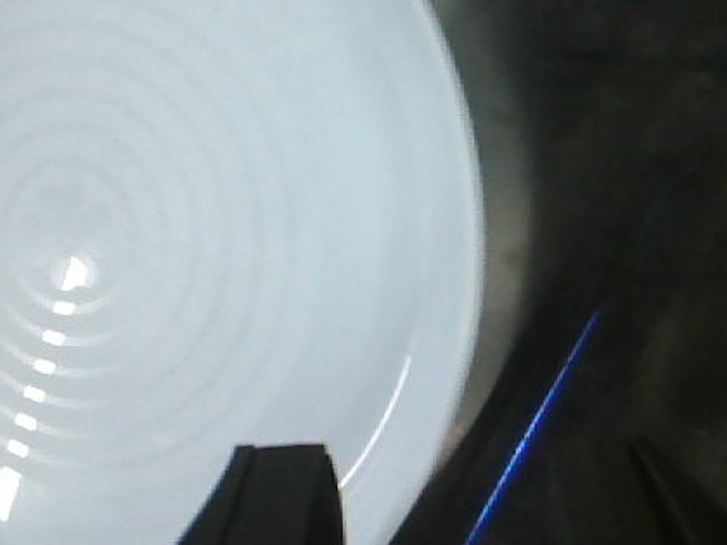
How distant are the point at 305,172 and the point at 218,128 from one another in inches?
0.83

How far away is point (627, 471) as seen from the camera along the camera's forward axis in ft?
0.306

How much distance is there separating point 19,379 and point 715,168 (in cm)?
15.4

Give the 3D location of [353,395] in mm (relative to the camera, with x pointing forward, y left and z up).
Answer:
(172, 2, -25)

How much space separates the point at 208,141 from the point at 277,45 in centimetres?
2.4

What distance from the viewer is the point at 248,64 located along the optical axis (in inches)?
6.98

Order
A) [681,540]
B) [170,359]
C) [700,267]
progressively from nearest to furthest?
1. [681,540]
2. [700,267]
3. [170,359]

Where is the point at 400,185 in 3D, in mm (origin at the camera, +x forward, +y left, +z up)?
(167, -7, 17)

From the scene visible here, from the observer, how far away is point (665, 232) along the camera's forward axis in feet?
0.502

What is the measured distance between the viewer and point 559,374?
0.162m

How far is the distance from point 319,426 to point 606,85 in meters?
0.087

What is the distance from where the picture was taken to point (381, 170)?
168mm

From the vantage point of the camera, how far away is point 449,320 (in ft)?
0.530

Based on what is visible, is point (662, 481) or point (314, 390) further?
point (314, 390)

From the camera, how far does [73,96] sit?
191 millimetres

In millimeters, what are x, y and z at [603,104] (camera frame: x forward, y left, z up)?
(156, -44, 31)

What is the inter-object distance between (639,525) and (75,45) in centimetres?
15.7

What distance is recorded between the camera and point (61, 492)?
198 millimetres

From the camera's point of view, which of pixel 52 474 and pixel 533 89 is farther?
pixel 52 474

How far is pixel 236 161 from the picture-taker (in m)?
0.179

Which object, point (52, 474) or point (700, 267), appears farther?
point (52, 474)

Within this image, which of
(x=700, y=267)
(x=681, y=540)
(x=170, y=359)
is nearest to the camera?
(x=681, y=540)

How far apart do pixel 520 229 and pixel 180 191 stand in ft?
0.235
